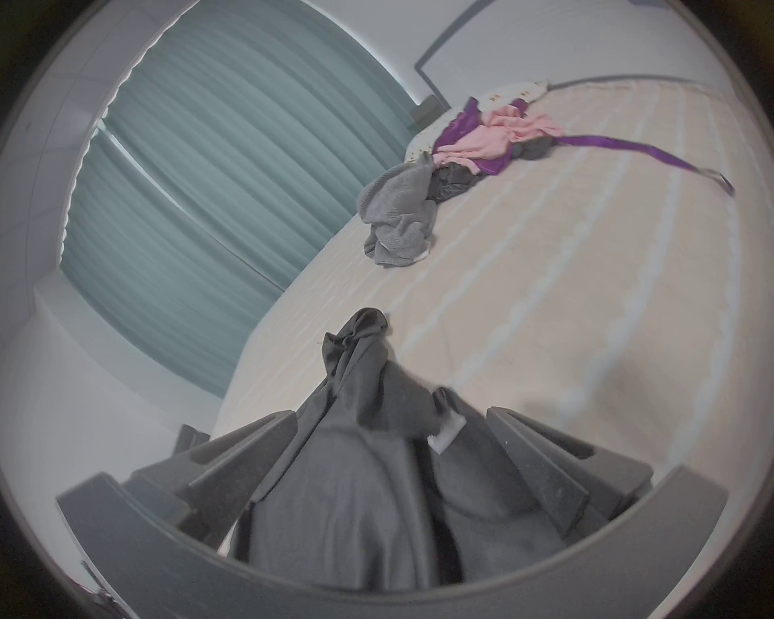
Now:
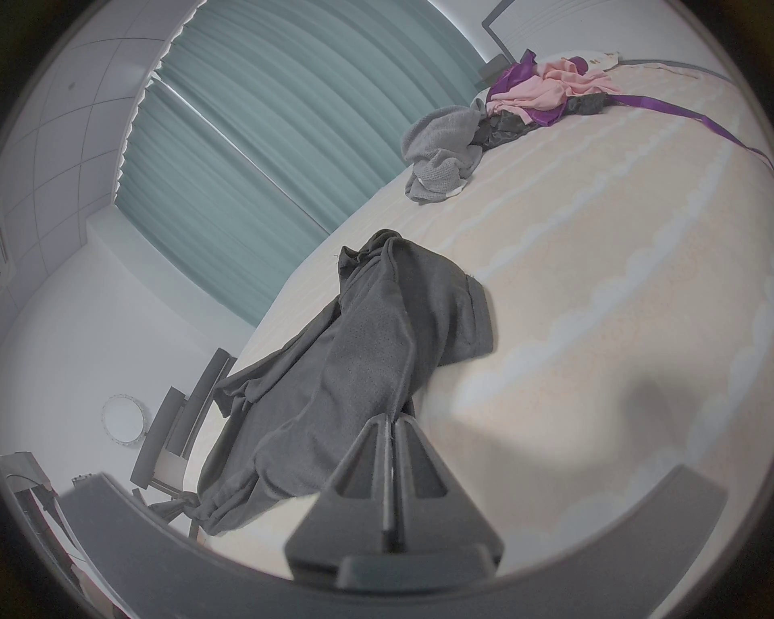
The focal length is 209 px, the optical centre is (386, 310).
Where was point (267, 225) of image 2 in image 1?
[217, 287]
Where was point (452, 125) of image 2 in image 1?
[408, 185]
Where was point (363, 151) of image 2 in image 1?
[307, 203]
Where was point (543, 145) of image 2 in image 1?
[498, 199]
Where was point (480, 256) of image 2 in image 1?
[474, 337]
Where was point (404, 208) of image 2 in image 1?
[368, 270]
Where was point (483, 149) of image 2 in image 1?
[436, 202]
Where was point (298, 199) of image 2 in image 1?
[246, 257]
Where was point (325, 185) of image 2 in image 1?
[273, 240]
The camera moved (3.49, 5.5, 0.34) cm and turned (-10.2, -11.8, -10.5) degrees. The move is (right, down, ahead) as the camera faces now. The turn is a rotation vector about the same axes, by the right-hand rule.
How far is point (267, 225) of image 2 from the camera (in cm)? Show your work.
In image 1: (217, 287)
Lens distortion: too large to triangulate
Depth by eye ≈ 155.7 cm
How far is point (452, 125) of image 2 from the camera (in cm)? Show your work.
In image 1: (408, 185)
Lens distortion: too large to triangulate
Depth by eye ≈ 28.0 cm
